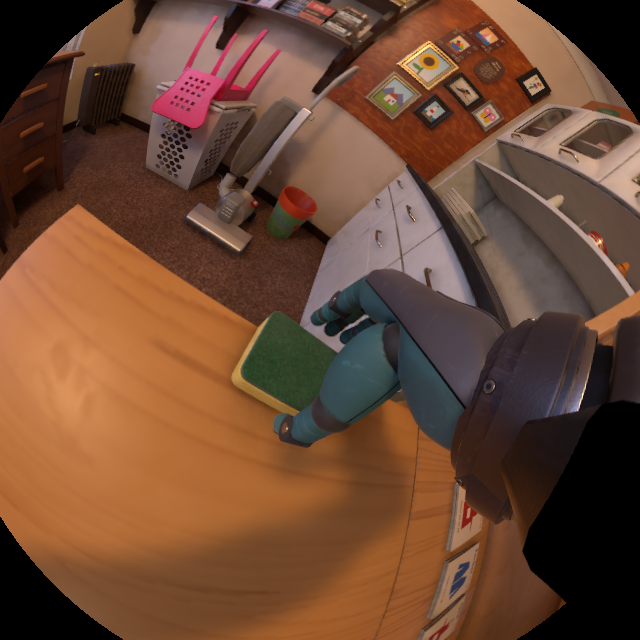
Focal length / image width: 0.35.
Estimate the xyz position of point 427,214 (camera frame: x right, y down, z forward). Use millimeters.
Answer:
(342, -336, 610)

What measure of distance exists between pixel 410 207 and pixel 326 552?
923mm

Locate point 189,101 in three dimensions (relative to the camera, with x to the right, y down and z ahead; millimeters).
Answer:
(-600, -1005, 560)

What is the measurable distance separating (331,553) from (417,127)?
5.179 feet

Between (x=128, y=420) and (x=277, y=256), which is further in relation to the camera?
(x=277, y=256)

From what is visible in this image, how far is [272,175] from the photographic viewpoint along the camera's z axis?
128.4cm

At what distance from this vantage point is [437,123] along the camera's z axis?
787mm

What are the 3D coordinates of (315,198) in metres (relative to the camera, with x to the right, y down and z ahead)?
(-0.030, -0.819, 1.375)

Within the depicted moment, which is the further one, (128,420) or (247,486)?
(247,486)

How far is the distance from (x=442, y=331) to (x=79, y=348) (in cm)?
21.0

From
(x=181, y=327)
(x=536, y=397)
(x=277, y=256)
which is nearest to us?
(x=536, y=397)

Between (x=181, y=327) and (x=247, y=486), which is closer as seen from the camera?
(x=247, y=486)

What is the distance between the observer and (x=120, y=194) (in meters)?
0.743

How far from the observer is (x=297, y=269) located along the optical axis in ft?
4.363

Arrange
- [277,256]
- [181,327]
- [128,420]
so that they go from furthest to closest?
[277,256] → [181,327] → [128,420]

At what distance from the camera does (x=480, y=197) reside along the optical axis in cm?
97.9

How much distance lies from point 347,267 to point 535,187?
115.2cm

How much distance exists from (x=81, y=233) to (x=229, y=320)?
17.7cm

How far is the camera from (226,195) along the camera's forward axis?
0.969m

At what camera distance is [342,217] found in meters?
1.449

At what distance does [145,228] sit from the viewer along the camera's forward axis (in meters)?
0.802

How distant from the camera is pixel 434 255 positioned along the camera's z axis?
0.492 metres

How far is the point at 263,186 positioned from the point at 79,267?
5.068ft
